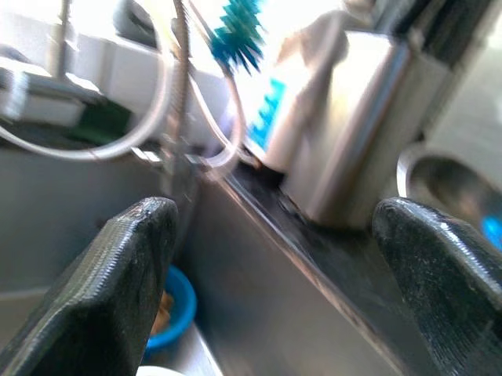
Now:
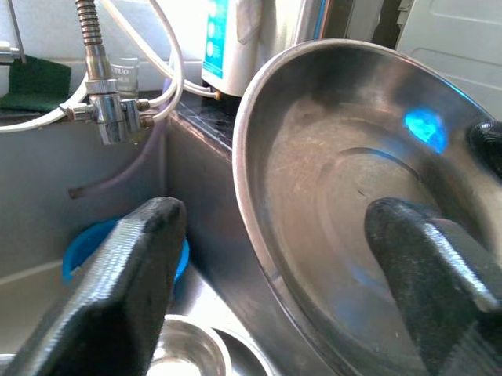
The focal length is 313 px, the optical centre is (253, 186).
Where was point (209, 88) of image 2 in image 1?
[251, 156]
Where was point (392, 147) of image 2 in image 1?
hidden
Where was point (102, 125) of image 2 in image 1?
[165, 176]
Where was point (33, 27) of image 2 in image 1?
[117, 76]
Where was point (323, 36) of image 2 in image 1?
[368, 138]
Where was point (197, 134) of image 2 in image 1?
[233, 196]
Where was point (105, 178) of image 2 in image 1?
hidden
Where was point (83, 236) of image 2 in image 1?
hidden
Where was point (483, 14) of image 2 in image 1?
out of view
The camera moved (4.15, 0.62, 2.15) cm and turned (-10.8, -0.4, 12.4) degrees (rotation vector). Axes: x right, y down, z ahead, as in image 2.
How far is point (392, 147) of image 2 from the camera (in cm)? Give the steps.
Same point in image 1: hidden, so can't triangulate
Estimated depth ~ 18.9 cm
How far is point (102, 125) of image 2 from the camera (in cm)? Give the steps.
Same point in image 1: (165, 176)
Lens distortion: small
Corrected for the turn = (165, 176) rotated by (10.8, 0.4, -12.4) degrees = (159, 136)
Shift in x = 159 - 102 = 57 px
Pixels from centre = 159 - 253 = -94 px
Depth = (focal length * move right - pixels from centre * move ahead) / shift = (313 * 4.15 - (-94) * 2.15) / 57 = (1298.95 - (-202.1)) / 57 = 1501.05 / 57 = 26.3 cm
